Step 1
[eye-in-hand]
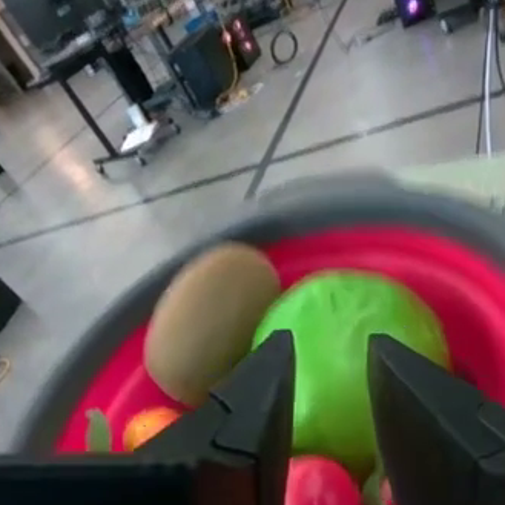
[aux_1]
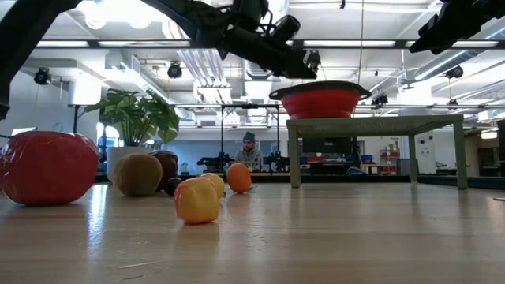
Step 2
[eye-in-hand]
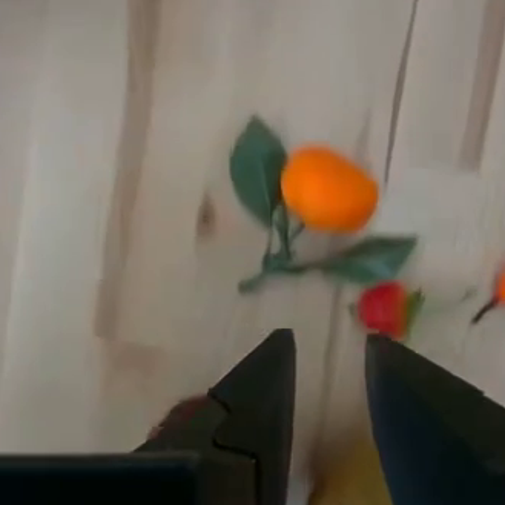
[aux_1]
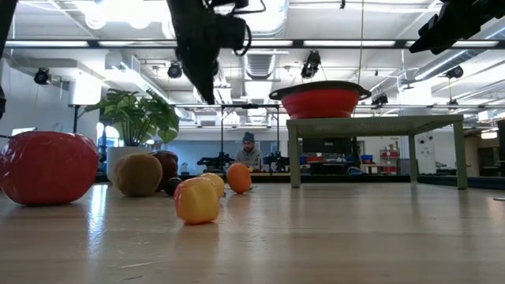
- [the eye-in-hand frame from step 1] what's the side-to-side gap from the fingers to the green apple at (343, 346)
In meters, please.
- right by 0.008 m
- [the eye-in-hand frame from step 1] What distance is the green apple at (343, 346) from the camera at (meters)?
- approx. 0.159 m
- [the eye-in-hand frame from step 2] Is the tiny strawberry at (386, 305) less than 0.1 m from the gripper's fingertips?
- no
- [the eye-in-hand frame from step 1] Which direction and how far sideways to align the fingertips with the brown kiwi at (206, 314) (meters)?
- left by 0.042 m
